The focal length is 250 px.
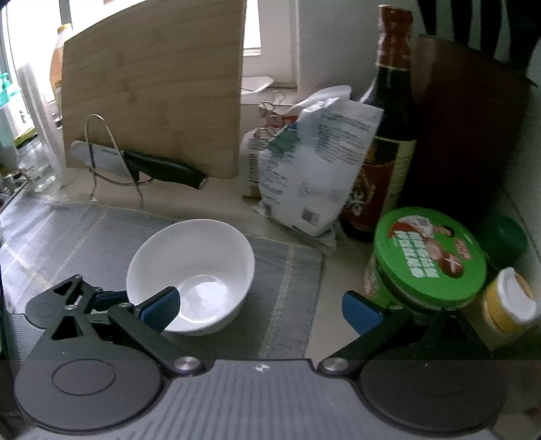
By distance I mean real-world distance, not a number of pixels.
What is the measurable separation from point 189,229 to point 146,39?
0.260 m

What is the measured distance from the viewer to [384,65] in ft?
0.520

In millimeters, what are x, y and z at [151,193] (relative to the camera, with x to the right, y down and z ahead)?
(-172, -60, 367)

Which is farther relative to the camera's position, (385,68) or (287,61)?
(287,61)

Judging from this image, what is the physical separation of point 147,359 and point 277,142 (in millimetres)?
227

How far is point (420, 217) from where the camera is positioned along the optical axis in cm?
18.9

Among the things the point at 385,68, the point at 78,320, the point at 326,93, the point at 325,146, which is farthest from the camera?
the point at 326,93

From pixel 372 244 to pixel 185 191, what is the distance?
0.269m

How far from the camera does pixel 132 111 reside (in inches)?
10.99

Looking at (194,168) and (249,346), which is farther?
(194,168)

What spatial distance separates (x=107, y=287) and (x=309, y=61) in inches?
14.21

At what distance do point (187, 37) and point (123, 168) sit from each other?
196 millimetres

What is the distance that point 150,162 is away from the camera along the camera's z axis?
28.6cm

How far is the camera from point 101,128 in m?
0.301

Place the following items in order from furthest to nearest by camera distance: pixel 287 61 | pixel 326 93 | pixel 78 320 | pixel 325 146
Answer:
1. pixel 287 61
2. pixel 326 93
3. pixel 325 146
4. pixel 78 320

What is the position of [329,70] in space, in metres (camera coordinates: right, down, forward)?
(0.083, -0.196, 0.255)

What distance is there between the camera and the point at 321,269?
253mm

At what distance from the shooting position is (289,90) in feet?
1.232

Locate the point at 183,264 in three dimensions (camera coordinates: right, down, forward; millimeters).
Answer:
(-77, 33, 241)

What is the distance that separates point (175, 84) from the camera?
0.251 meters

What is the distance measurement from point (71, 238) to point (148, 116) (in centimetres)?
21.9

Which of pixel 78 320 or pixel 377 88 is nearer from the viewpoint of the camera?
pixel 78 320

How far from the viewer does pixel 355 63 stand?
235mm
